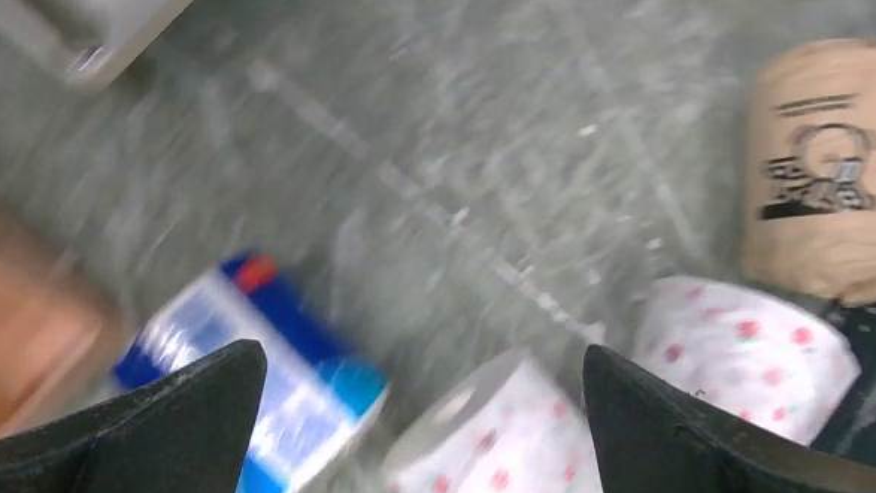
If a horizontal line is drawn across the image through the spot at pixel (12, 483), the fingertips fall above it.
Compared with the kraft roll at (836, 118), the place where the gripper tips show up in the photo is lower.
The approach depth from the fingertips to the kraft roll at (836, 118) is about 21.8cm.
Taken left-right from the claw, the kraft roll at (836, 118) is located 22.7cm to the right.
